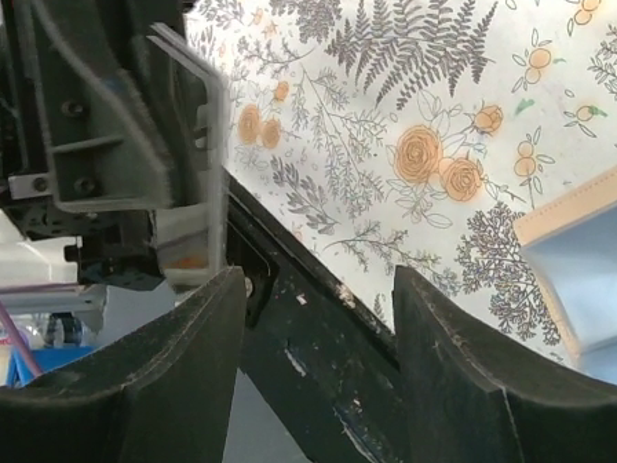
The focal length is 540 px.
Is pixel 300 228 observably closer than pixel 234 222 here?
Yes

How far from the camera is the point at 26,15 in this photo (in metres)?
0.199

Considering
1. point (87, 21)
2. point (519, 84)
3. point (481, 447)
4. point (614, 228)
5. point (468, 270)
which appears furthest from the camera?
point (468, 270)

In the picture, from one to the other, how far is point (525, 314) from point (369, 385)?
0.137 m

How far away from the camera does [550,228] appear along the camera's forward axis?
0.268 m

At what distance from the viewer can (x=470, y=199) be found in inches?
12.86

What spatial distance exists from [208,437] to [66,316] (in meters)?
0.855

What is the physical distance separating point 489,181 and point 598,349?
0.110 meters

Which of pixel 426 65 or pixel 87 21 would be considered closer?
pixel 87 21

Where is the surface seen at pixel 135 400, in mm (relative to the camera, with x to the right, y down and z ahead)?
(-21, 20, 66)

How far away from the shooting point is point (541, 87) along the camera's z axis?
292 mm

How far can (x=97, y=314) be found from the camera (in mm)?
838

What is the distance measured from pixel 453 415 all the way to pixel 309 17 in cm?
43.0

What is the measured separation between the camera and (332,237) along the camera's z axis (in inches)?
16.65

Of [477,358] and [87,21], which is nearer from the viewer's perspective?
[477,358]

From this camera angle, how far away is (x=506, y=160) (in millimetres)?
308

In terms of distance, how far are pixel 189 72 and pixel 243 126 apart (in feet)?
1.158

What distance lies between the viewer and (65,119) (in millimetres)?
202

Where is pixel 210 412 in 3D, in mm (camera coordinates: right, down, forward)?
(-19, 35, 106)

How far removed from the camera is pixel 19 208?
1.092 feet

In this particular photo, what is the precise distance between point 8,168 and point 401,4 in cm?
27.5

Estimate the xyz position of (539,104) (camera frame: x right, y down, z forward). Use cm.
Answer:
(12.8, -7.1, 29.3)

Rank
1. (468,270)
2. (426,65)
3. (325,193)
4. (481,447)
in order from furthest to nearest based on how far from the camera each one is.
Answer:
(325,193)
(426,65)
(468,270)
(481,447)
